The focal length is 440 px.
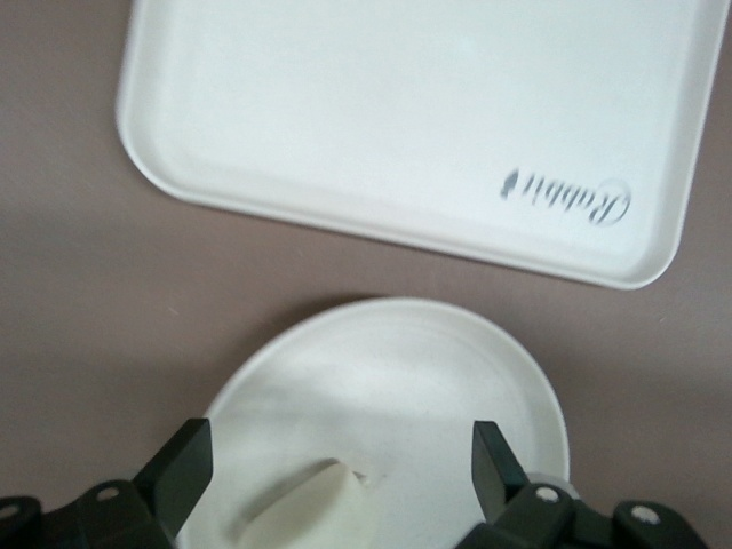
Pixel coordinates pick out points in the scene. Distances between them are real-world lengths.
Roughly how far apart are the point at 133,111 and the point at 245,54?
5.9 centimetres

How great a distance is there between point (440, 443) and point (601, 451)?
0.117m

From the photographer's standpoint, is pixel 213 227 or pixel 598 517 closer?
pixel 598 517

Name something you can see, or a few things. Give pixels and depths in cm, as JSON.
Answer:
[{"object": "bun", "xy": [315, 515], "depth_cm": 22.4}, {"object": "plate", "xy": [389, 378], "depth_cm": 24.5}]

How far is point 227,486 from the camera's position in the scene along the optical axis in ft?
0.732

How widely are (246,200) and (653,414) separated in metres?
0.296

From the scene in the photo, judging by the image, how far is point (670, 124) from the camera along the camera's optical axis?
281 millimetres

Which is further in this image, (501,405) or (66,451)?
(501,405)

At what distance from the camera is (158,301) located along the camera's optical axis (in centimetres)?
21.5

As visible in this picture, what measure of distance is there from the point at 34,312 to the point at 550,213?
275 millimetres

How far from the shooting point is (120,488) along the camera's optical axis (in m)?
0.106

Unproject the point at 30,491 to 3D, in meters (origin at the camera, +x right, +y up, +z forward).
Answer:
(-0.160, -0.100, 0.207)

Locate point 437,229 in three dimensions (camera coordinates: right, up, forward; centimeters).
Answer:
(3.8, 2.8, 24.8)

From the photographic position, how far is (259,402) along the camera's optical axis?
0.225m

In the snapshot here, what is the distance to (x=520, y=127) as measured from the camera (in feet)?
0.835

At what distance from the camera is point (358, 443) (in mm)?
244

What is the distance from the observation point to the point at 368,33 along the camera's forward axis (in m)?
0.227

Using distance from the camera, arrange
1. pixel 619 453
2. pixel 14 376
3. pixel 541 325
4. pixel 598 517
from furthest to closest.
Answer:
1. pixel 619 453
2. pixel 541 325
3. pixel 14 376
4. pixel 598 517
